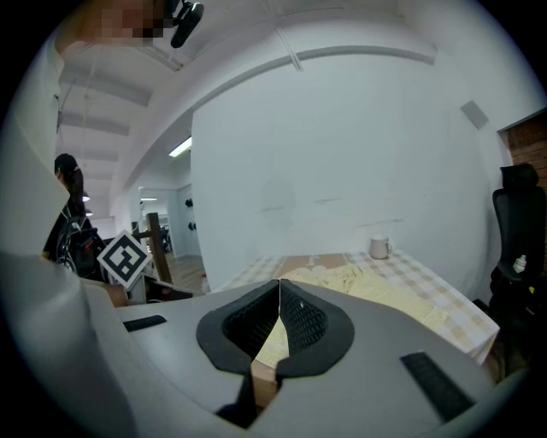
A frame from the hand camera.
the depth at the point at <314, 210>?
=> Around 66.6 cm.
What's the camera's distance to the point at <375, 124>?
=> Roughly 50.2 cm from the viewpoint.
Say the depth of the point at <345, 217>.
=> Depth: 61.9 cm.
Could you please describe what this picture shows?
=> A wide-angle view past a gripper with black fingers shows a table with a checked cloth, a yellow cloth and a mug in front of a white wall, with a black office chair on the right and a person on the left.
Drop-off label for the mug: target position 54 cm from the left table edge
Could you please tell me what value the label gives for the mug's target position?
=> The label gives 54 cm from the left table edge.
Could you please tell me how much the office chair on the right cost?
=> I'm sorry, but the chair's price can't be told from a photo.
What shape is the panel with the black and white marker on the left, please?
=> It is square, turned like a diamond.
